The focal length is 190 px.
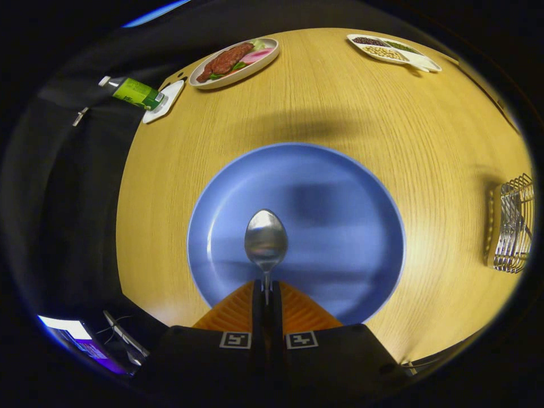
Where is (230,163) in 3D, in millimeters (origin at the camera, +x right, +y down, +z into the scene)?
(-41, -46, 175)

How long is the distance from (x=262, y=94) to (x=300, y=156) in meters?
0.149

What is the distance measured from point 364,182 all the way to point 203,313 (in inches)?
10.64

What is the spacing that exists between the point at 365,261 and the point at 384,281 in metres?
0.028

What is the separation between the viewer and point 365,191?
0.461 ft

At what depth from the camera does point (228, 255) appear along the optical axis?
192 millimetres

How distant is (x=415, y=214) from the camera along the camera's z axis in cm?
13.4

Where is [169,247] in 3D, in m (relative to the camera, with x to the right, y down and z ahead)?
(-0.157, 0.075, 0.246)

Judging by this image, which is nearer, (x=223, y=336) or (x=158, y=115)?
(x=223, y=336)

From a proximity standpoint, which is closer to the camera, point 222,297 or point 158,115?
point 222,297

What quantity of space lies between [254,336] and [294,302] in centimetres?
4.3

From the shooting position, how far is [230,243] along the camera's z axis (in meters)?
0.193

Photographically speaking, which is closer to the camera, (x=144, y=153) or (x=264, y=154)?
(x=264, y=154)

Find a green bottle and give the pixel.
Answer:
[137, 93]

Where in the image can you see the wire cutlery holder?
[513,224]

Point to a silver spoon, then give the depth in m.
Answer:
(266, 240), 0.156 m

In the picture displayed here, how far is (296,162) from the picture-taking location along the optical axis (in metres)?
0.170

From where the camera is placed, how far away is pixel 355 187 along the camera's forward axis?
14.7 centimetres

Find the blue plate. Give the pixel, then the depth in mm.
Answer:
[332,187], 159 mm

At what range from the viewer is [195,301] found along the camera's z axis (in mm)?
214

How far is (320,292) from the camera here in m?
0.152
